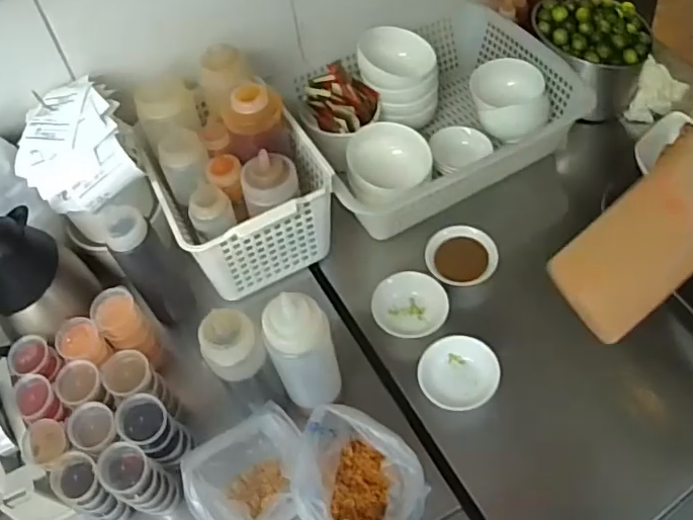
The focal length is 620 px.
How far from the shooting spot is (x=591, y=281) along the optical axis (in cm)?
38.4

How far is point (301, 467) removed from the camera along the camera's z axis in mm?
567

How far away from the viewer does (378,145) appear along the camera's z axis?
0.780 metres

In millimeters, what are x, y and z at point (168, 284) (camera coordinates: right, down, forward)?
(-221, 31, 757)

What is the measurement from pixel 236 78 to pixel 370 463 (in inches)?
18.05

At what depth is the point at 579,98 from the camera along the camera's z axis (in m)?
0.825

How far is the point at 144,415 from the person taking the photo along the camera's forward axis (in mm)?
568

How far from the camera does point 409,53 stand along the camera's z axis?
823mm

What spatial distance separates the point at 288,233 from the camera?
2.312 feet

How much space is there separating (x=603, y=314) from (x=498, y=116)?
1.656 feet

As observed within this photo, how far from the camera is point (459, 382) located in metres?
0.664

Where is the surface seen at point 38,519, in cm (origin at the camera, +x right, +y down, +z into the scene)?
(-34.2, 30.1, 60.1)

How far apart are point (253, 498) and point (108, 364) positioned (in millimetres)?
203

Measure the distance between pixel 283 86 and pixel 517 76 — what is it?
33.4cm

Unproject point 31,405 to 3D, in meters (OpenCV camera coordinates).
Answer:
(-0.336, 0.162, 0.599)

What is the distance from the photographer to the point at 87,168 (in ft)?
2.082
